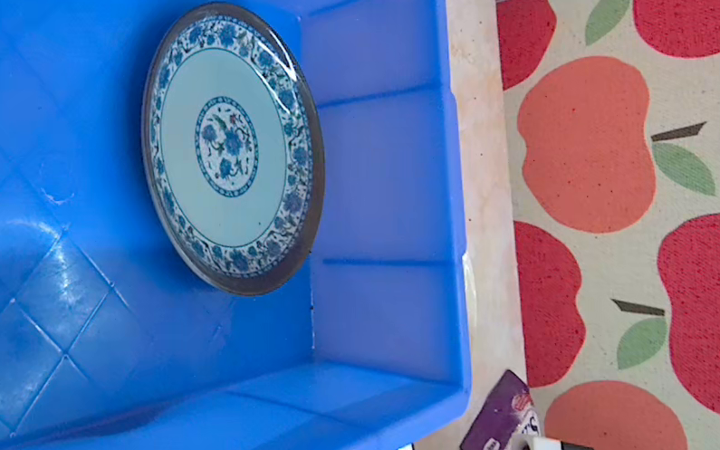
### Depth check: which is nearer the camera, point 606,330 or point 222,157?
Point 222,157

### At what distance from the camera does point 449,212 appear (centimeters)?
36.5 cm

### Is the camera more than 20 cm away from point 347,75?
Yes

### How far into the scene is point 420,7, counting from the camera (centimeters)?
36.9 cm

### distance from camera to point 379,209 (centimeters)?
38.2 cm

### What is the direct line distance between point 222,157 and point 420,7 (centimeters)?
14.3 cm

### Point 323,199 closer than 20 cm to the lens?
No

